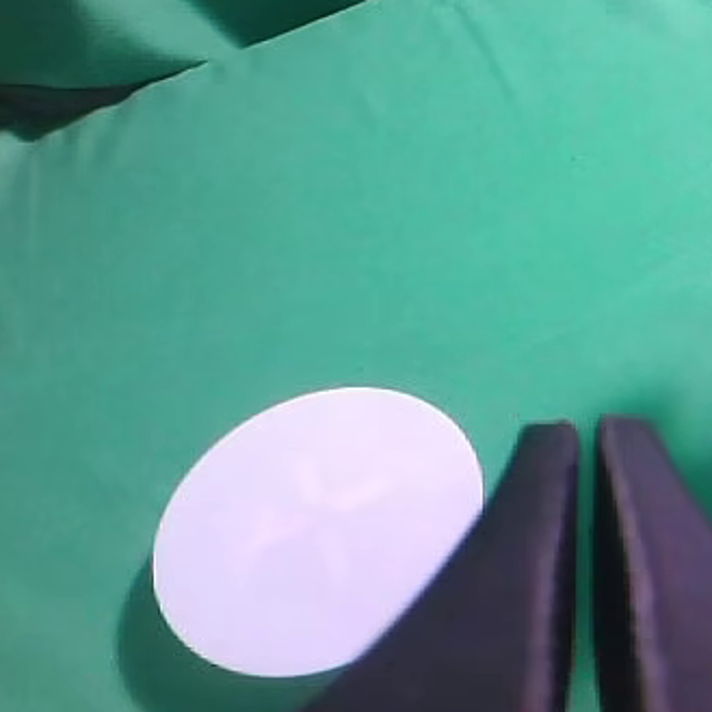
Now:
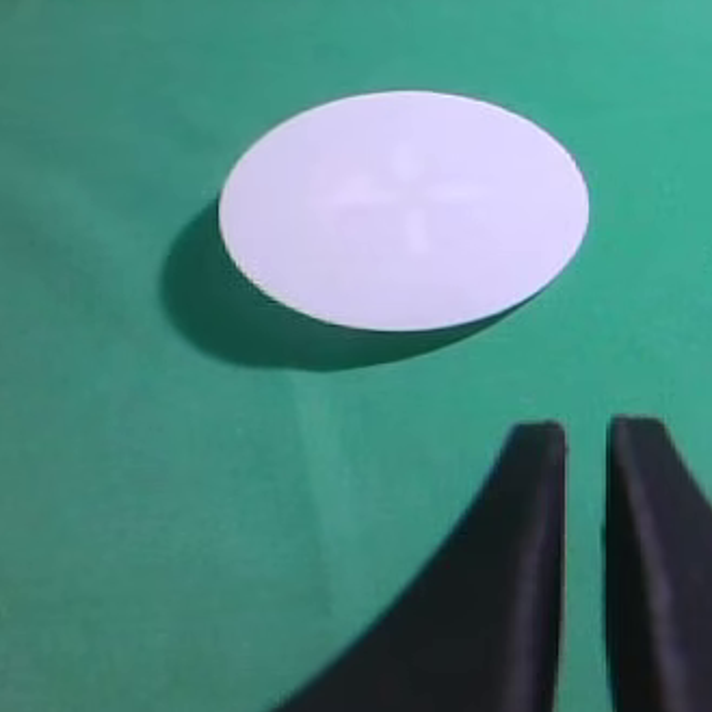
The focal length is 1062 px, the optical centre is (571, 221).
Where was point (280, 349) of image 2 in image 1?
[243, 711]
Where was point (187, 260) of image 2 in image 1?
[137, 638]
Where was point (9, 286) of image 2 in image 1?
out of view
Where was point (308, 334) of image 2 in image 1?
[268, 694]
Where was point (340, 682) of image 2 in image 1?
on the gripper
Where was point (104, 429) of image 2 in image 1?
out of view
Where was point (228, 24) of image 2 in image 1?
[111, 357]
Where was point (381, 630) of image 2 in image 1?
on the gripper
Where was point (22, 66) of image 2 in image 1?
out of view
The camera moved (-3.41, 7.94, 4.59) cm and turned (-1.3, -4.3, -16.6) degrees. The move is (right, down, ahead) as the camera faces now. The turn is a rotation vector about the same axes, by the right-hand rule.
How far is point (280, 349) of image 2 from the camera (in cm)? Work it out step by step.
In image 1: (243, 711)
Lens distortion: small
Corrected for the turn = (243, 711) rotated by (1.3, 4.3, 16.6) degrees = (212, 572)
Parallax in y = 572 − 349 = 223 px
Pixels from centre = 572 − 221 = 351 px
Depth = (focal length × move down − pixels from centre × move ahead) ÷ parallax = (1062 × 7.94 − 351 × 4.59) ÷ 223 = (8432.28 − 1611.09) ÷ 223 = 6821.19 ÷ 223 = 30.6 cm
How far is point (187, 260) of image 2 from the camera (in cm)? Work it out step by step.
In image 1: (137, 638)
Lens distortion: small
Corrected for the turn = (137, 638) rotated by (1.3, 4.3, 16.6) degrees = (136, 474)
Parallax in y = 474 − 260 = 214 px
Pixels from centre = 474 − 221 = 253 px
Depth = (focal length × move down − pixels from centre × move ahead) ÷ parallax = (1062 × 7.94 − 253 × 4.59) ÷ 214 = (8432.28 − 1161.27) ÷ 214 = 7271.01 ÷ 214 = 34.0 cm
